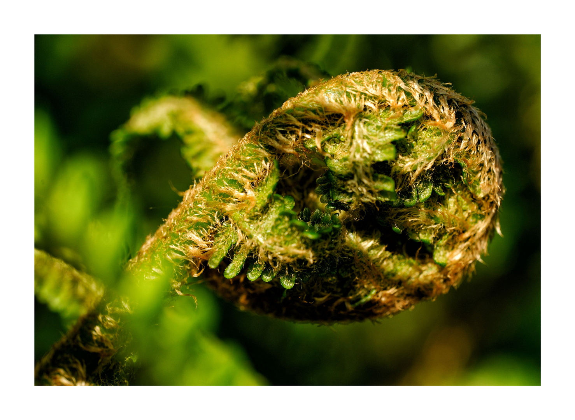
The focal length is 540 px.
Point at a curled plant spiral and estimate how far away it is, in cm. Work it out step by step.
Location: (341, 202)
Edges: (128, 268), (496, 150)
Apparent size = sqrt((496 - 128)**2 + (268 - 150)**2) = 386 px
True size ~ 3.5 cm
Depth = focal length * true size / apparent size = 540 * 3.5 / 386 = 4.9 cm
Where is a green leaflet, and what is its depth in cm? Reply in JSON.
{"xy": [222, 245], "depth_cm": 4.8}
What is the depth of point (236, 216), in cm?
4.8
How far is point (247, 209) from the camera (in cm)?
4.7
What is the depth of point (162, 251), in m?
0.05
